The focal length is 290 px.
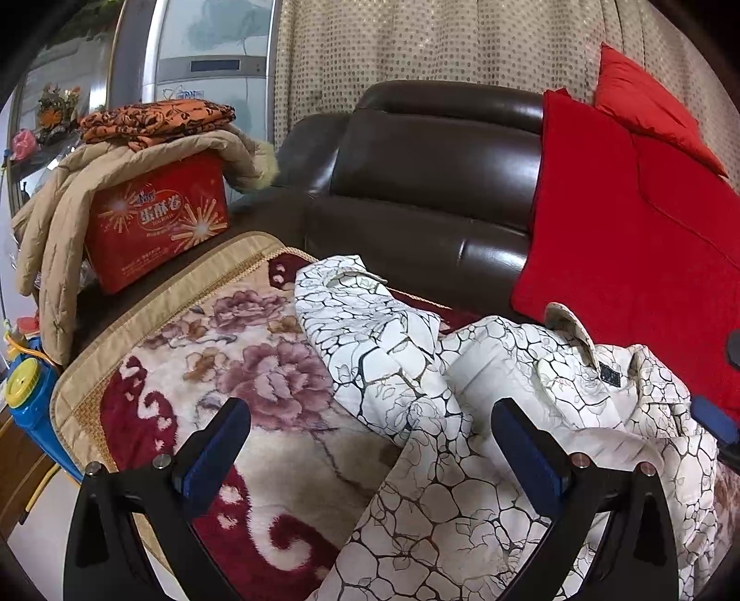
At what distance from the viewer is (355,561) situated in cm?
12.4

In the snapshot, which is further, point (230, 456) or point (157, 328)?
point (157, 328)

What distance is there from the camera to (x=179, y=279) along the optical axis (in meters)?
0.415

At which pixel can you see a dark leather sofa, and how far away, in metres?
(440,185), 0.500 metres

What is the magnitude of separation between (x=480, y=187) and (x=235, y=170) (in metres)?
0.506

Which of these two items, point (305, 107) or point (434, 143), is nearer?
point (434, 143)

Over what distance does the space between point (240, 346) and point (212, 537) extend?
23.6 cm

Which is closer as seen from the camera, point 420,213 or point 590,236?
point 590,236

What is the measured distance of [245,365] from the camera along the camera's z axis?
0.308 metres

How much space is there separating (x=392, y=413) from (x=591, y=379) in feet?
0.788

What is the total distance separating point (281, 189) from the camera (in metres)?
0.682

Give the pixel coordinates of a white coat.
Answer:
(486,439)

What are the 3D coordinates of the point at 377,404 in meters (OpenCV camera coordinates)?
(0.007, 0.068, 0.218)

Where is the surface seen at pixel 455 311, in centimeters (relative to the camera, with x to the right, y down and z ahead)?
(13.9, -1.0, 44.2)

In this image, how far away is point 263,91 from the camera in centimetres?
71.2

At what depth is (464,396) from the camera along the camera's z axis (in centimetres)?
24.2

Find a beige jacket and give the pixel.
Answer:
[69, 207]

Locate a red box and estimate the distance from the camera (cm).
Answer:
(153, 221), 35.7 cm

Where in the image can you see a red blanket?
(648, 241)

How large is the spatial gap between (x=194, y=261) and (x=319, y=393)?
36.1cm

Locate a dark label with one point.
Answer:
[610,375]

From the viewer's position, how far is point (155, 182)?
12.91 inches

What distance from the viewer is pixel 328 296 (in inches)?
16.38
